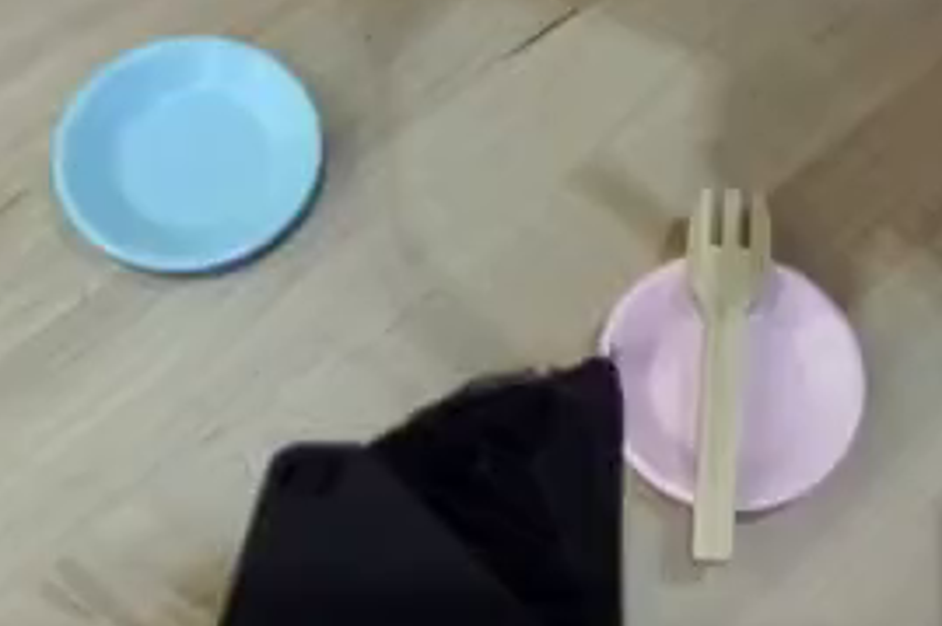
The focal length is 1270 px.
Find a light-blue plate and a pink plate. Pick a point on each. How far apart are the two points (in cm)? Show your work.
Light-blue plate: pixel (190, 155), depth ≈ 39.3 cm
Pink plate: pixel (786, 389), depth ≈ 37.9 cm
Offset across the image ≈ 19.5 cm
Depth offset = 39.3 − 37.9 = 1.4 cm
Distance = √(offset across the image² + depth offset²) = √(19.5² + 1.4²) = 19.6 cm
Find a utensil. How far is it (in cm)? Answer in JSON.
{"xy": [712, 368], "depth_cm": 37.6}
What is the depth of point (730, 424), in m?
0.366
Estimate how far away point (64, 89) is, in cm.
40.2
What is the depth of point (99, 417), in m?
0.367
